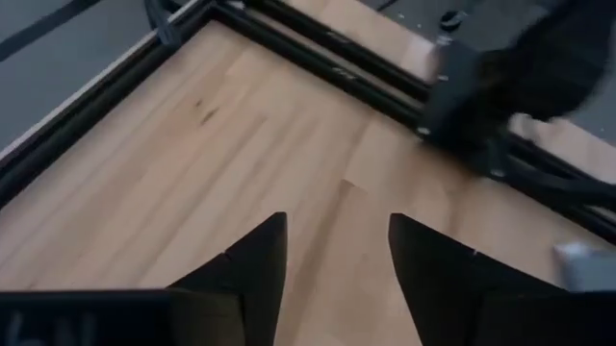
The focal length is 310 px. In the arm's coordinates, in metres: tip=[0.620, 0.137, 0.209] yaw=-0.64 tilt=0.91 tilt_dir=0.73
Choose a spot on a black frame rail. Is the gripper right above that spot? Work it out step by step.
Black frame rail: at (33, 157)
Where the gripper would land: (263, 310)
Error right in the image ≈ -0.220 m
Error up in the image ≈ 0.117 m
Image right, in the arm's axes = (cos(yaw), sin(yaw)) = (cos(-0.64), sin(-0.64)) = (0.802, -0.597)
Image up, in the arm's axes = (-sin(yaw), cos(yaw)) = (0.597, 0.802)
Move = error right · image right + error up · image up = -0.220 · (0.802, -0.597) + 0.117 · (0.597, 0.802) = (-0.107, 0.225) m
Goal = tip + move = (0.620, 0.137) + (-0.107, 0.225) = (0.513, 0.362) m
Length of the move = √((-0.107)² + 0.225²) = 0.249 m
Lined up (within 0.02 m)? 0.249 ≥ 0.02, so no
